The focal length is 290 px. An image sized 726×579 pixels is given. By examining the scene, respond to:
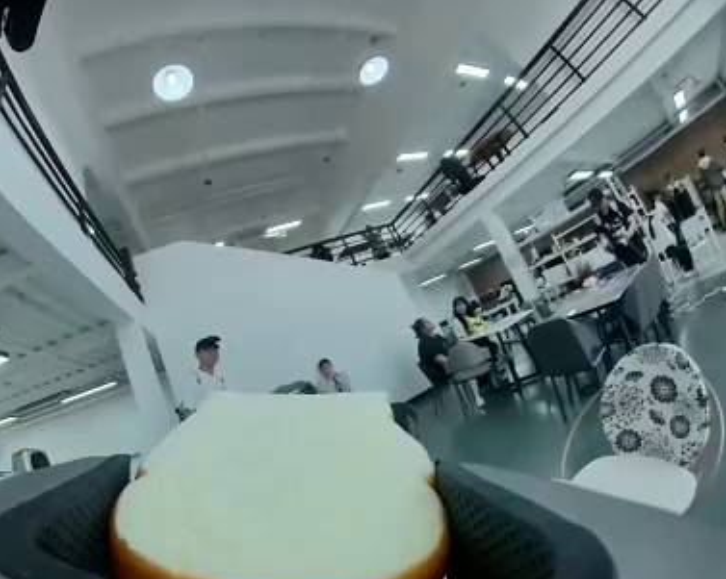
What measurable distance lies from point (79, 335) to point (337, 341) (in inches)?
136.02

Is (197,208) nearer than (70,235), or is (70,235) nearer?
(70,235)

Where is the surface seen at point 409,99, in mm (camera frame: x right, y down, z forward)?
(1152, -4016, 5915)

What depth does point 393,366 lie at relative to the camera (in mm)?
4504

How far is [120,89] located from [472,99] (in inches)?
307.35

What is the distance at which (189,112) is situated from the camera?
14.079 ft

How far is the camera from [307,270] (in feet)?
14.393

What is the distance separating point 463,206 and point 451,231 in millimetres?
600

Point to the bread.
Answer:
(278,516)

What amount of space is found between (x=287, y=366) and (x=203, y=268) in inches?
72.66

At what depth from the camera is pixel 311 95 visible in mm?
5553

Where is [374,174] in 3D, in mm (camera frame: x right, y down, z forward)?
(386, -3044, 7735)

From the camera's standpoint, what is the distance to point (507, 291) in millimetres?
9239

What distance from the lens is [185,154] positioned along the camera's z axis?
16.308 ft

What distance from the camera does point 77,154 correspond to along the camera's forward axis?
2517 millimetres

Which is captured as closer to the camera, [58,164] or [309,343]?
[58,164]

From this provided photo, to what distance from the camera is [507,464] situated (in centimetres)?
189.8

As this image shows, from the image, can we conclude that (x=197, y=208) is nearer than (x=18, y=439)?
No
